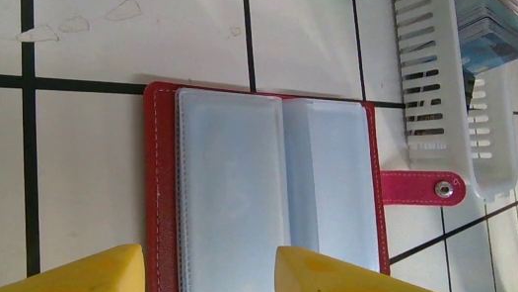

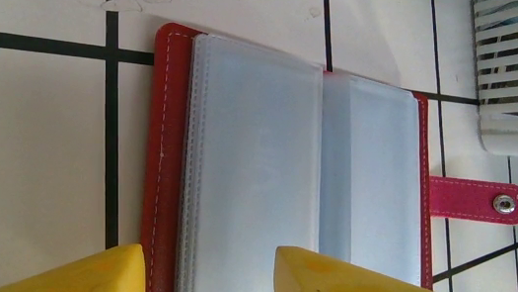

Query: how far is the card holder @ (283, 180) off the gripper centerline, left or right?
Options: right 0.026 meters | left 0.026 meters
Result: right 0.026 meters
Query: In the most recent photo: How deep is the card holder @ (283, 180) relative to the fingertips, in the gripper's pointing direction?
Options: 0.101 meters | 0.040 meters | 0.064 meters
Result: 0.040 meters
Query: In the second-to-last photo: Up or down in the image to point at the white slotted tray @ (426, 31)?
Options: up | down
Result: up
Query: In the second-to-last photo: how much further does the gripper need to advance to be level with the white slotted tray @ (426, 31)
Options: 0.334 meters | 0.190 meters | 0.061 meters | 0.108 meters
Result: 0.190 meters
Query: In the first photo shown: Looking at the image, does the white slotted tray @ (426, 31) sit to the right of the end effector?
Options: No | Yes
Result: Yes
